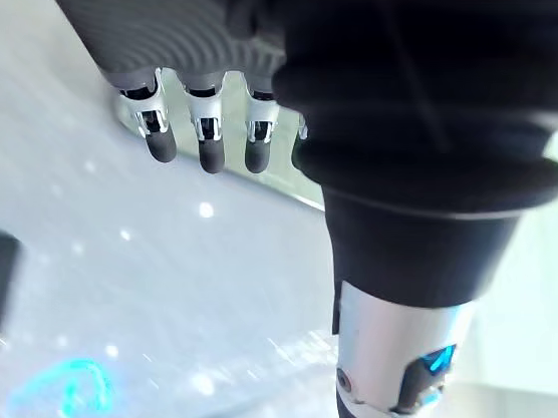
distance camera the spot at pixel (x=101, y=259)
Tell me briefly.

Somewhere near 15.2 centimetres.

i need the depth for the spot at pixel (x=316, y=147)
Tell me briefly.

5.9 centimetres.

How far does the spot at pixel (x=379, y=293) lie from the point of view of this shot? Tell me briefly.

The camera is 5.8 centimetres from the spot at pixel (x=379, y=293).

What depth would a depth sensor at the camera report for the spot at pixel (x=153, y=13)? Tell me briefly.

About 7.0 centimetres from the camera.

I need to know if the spot at pixel (x=1, y=266) is closer than 20 centimetres to the camera. Write 1 for yes and 0 for no.

1

What's the length of the vector from the spot at pixel (x=153, y=13) to the spot at pixel (x=101, y=259)? Tell me briefly.

About 12.4 centimetres.

